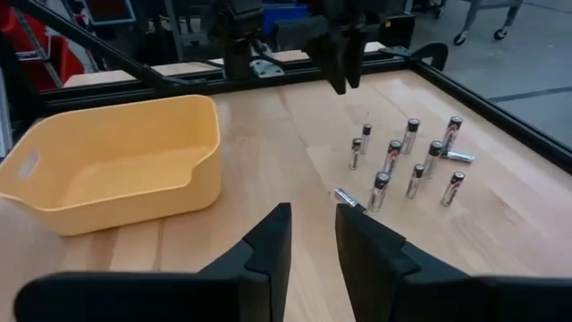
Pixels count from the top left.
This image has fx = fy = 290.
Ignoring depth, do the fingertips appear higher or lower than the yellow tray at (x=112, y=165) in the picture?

The fingertips are lower in the picture.

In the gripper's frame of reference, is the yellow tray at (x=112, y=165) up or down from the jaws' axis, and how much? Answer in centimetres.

For the arm to point straight at the yellow tray at (x=112, y=165), its up/down shift in gripper coordinates is 8.6 centimetres down.

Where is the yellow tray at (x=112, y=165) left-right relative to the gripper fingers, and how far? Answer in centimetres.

It comes to 24.7 centimetres to the left.

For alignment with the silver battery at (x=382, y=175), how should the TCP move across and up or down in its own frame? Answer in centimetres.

It's 8.4 centimetres to the right and 6.0 centimetres down in the gripper's frame.

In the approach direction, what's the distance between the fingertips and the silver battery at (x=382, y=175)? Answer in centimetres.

It's 17.3 centimetres.

